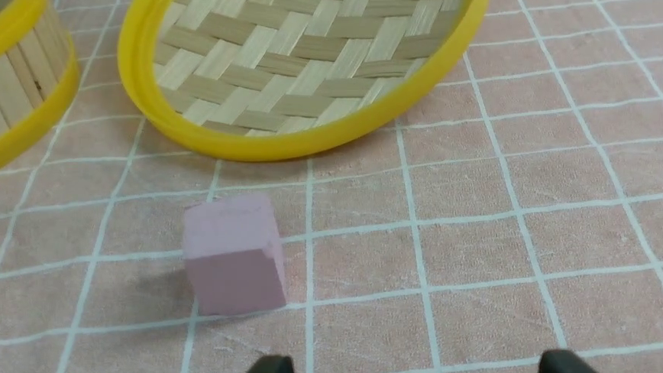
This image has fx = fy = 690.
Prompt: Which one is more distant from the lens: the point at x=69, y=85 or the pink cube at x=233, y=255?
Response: point at x=69, y=85

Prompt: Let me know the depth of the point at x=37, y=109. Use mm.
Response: 411

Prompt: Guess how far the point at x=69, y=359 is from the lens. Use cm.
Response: 28.2

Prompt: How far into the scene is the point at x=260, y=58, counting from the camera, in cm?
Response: 42.8

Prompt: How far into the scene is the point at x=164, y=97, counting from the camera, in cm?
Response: 42.0

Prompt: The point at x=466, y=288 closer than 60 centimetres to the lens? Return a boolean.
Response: true

